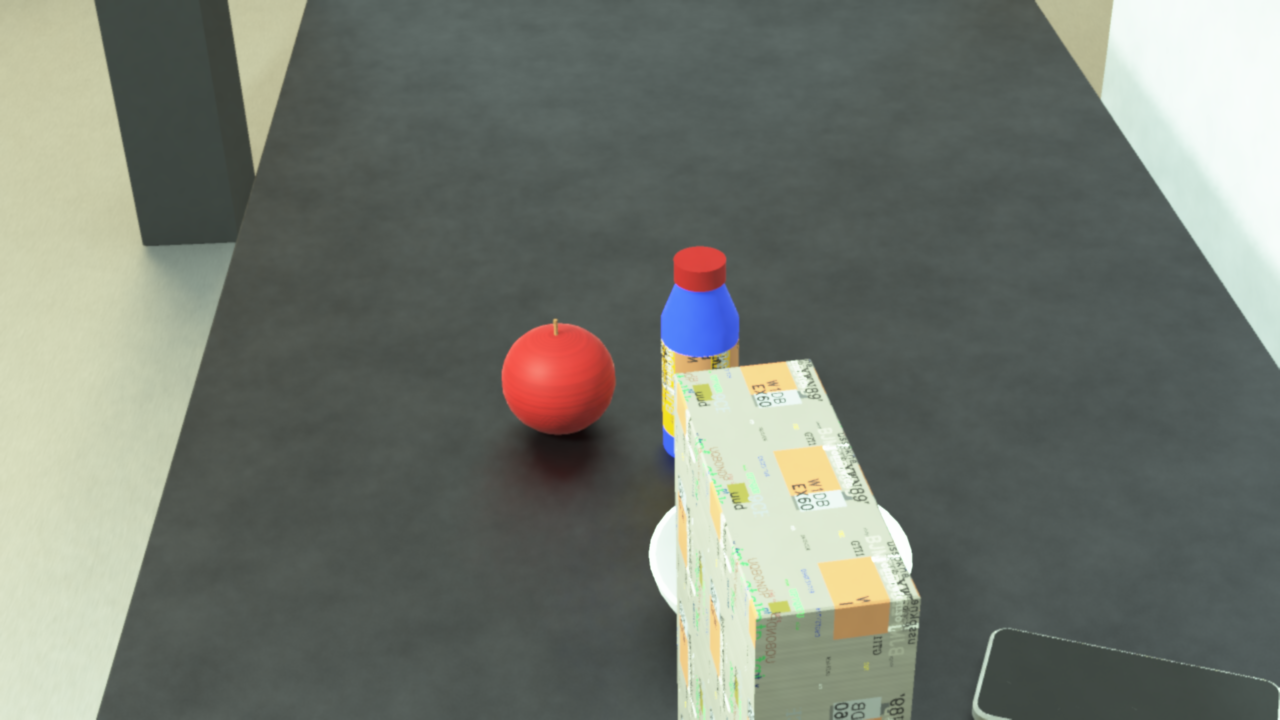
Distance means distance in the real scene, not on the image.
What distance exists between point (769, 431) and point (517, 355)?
370 mm

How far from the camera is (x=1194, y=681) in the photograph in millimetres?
875

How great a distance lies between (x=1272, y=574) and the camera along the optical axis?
0.955 m

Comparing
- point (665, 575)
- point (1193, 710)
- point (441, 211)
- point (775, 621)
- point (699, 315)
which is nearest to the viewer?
point (775, 621)

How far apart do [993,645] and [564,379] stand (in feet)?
0.982

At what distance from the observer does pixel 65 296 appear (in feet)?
8.200

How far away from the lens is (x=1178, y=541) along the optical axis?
0.981 m

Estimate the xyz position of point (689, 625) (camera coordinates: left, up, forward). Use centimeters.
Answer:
(-2.2, -11.9, 78.2)

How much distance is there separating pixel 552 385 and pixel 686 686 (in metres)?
0.275

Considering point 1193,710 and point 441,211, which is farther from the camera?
point 441,211

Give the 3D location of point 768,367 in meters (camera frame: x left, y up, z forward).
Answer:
(-0.055, -0.003, 0.750)

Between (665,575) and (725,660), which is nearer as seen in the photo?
(725,660)

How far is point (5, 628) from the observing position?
1898 mm

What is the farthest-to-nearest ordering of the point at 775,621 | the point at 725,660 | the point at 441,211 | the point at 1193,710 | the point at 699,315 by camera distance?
the point at 441,211 → the point at 699,315 → the point at 1193,710 → the point at 725,660 → the point at 775,621

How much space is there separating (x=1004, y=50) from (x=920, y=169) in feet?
0.844

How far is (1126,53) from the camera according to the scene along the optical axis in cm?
183.5

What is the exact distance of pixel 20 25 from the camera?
3.381 metres

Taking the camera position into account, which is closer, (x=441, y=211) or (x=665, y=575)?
(x=665, y=575)

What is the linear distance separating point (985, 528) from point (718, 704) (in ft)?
1.055

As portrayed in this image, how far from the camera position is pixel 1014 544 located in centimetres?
98.2

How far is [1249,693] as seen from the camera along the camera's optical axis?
867 mm

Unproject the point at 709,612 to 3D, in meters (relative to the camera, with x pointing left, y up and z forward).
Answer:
(-0.029, -0.104, 0.719)

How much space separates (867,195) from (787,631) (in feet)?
2.508
